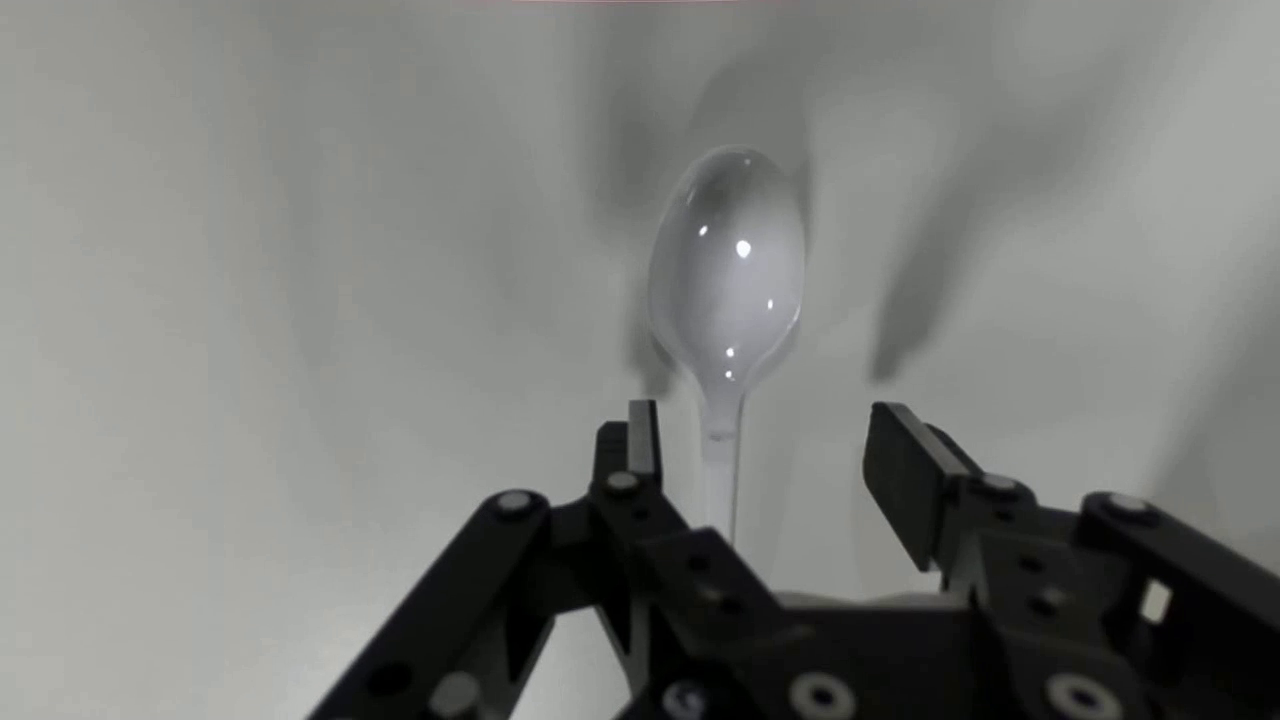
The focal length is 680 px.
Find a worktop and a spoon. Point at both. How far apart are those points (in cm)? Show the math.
Worktop: pixel (300, 401), depth ≈ 17.1 cm
Spoon: pixel (726, 289), depth ≈ 15.7 cm
Offset across the image ≈ 10.8 cm
Depth offset = 17.1 − 15.7 = 1.4 cm
Total distance = √(offset across the image² + depth offset²) = √(10.8² + 1.4²) = 10.9 cm
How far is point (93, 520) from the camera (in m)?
0.177
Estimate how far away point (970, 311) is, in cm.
17.4
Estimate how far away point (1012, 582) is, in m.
0.088
